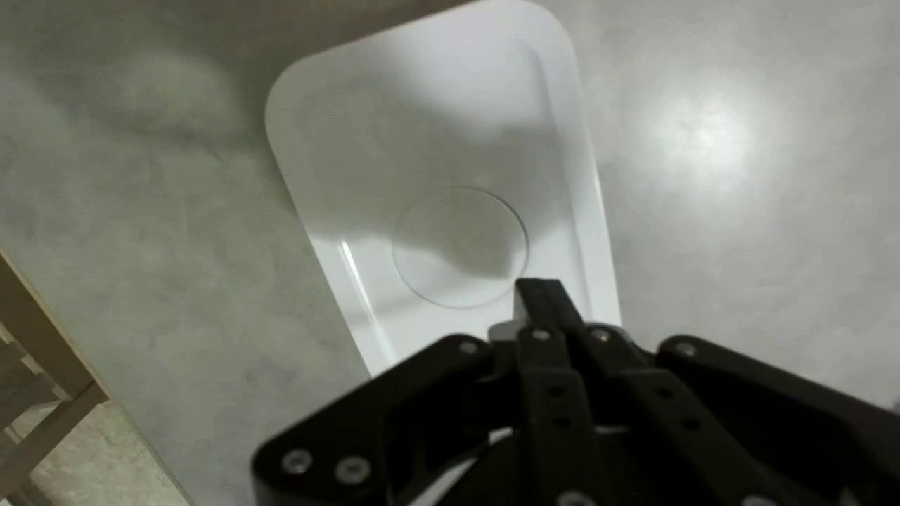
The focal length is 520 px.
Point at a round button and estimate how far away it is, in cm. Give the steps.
Location: (454, 276)
Edge pixels: (393, 248), (527, 248)
Size in the image = 527 - 393 = 134 px
True size ~ 4.8 cm
Depth = focal length * true size / size in the image = 520 * 4.8 / 134 = 18.6 cm
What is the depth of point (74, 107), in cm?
34.8
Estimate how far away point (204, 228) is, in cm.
38.4
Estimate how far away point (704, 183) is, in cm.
33.7
